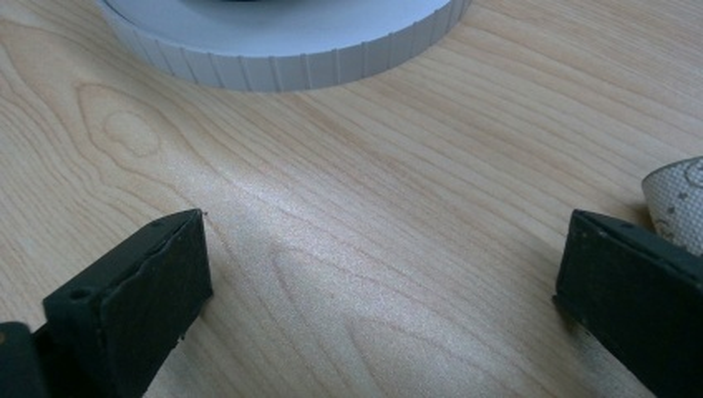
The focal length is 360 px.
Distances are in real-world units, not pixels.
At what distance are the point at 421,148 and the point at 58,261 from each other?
0.110m

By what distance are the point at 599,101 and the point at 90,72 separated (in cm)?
18.3

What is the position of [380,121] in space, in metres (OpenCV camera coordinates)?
(0.010, -0.025, 0.120)

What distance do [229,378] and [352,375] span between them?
0.096 ft

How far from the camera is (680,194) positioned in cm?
8.7

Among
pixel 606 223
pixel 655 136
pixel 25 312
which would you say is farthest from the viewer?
pixel 655 136

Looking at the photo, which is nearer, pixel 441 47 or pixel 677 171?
pixel 677 171

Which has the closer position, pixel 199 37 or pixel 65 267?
pixel 65 267

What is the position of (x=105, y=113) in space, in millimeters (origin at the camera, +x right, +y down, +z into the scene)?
(-84, -29, 123)

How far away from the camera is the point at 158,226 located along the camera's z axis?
0.073 meters

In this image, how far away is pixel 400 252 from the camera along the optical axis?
0.326ft

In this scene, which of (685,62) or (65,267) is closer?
(65,267)

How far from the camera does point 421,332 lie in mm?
90

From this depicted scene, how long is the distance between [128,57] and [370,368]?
0.138 meters

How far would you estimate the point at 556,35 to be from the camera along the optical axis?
139 millimetres

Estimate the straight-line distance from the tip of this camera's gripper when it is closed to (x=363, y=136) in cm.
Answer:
2.7

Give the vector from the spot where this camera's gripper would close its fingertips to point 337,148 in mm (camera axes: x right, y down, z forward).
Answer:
(-13, -23, 3)

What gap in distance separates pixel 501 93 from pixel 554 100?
18 millimetres

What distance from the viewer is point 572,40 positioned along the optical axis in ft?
0.451

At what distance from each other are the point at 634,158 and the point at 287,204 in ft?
0.359

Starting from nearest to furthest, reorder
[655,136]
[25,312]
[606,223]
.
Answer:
[606,223] → [25,312] → [655,136]

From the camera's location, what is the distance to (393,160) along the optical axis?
11.3 centimetres

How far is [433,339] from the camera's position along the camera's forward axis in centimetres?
8.9

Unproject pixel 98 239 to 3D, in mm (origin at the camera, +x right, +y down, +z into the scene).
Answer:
(-72, 12, 102)

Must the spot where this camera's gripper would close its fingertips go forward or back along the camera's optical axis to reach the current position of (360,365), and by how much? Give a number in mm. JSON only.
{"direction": "back", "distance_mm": 26}

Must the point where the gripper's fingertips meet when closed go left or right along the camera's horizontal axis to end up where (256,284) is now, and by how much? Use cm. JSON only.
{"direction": "left", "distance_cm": 3.4}

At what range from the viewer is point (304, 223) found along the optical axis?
0.104 metres
